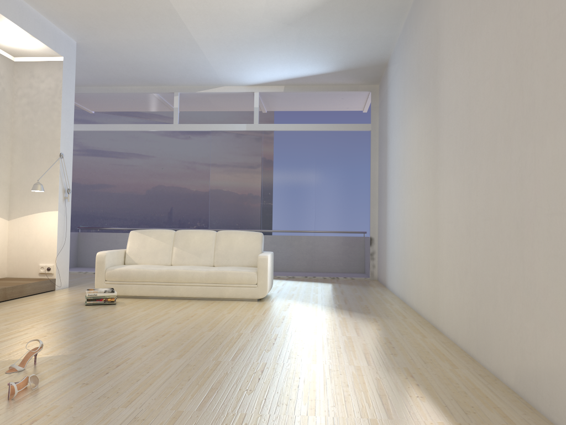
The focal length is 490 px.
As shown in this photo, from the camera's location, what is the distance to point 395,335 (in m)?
4.08

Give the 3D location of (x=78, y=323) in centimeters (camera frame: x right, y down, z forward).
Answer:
(-183, 99, 439)

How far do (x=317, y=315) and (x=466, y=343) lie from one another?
1787mm

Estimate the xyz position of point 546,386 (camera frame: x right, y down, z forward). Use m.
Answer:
(1.23, 0.81, 2.29)

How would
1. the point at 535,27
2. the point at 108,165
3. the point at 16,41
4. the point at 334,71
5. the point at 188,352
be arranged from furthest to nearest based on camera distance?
the point at 108,165
the point at 334,71
the point at 16,41
the point at 188,352
the point at 535,27

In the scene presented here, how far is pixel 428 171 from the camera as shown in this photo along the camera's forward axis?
4819mm

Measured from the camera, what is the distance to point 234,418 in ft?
7.29

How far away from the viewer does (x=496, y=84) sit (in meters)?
2.98

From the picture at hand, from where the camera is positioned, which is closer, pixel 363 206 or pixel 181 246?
pixel 181 246

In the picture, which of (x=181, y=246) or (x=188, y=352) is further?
(x=181, y=246)

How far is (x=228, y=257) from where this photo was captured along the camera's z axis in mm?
6527

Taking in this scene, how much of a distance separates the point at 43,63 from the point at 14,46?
0.44 metres

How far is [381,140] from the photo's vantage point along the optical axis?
339 inches

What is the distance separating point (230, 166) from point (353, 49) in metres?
3.21

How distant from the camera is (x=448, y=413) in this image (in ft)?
7.63

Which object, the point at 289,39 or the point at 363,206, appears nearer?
the point at 289,39

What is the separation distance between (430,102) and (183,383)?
349 centimetres

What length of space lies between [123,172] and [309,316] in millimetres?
10130

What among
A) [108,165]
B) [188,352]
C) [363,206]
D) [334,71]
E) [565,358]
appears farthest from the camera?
[108,165]

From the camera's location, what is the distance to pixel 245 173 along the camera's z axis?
9.21 m

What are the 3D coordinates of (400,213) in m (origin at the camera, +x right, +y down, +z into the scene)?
(1.55, 0.02, 6.46)

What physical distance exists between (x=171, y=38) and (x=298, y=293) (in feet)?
13.2

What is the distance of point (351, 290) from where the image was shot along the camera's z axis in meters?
7.20
